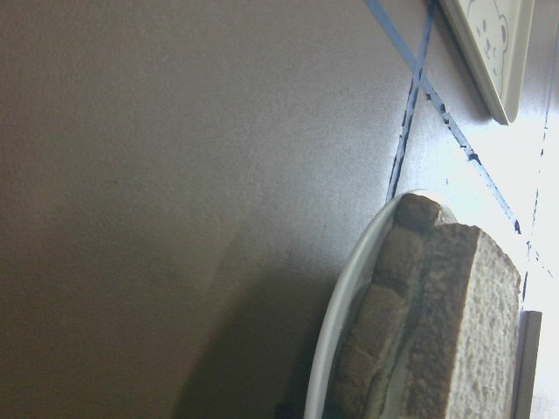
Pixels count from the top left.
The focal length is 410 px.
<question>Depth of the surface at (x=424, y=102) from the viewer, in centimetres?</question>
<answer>Roughly 26.5 centimetres from the viewpoint.</answer>
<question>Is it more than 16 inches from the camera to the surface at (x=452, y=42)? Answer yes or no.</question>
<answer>No.</answer>
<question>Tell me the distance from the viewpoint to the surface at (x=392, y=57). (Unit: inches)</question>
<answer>It's roughly 9.1 inches from the lens.</answer>
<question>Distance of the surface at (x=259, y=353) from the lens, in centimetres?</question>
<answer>Close to 16.2 centimetres.</answer>
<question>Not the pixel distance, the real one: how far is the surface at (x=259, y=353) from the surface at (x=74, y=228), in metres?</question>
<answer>About 0.088 metres apart.</answer>
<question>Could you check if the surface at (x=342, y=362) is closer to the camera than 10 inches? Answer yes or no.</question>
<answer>Yes.</answer>
